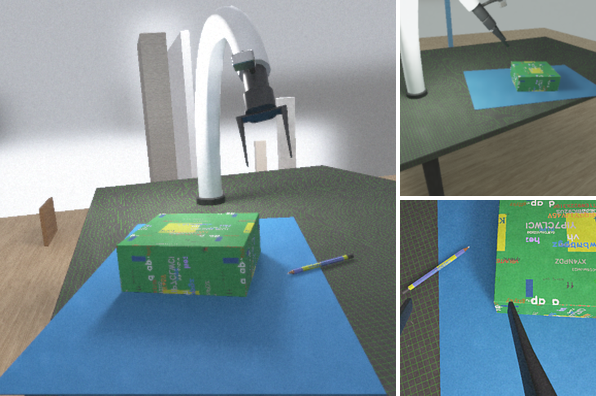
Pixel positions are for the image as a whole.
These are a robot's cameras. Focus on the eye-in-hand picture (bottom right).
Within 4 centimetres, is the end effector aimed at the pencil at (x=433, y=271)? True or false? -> False
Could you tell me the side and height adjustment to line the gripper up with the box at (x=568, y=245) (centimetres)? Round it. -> Right 14 centimetres, up 2 centimetres
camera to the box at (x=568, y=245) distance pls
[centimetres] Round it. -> 29 centimetres
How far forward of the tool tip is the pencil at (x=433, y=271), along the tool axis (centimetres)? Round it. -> 20 centimetres
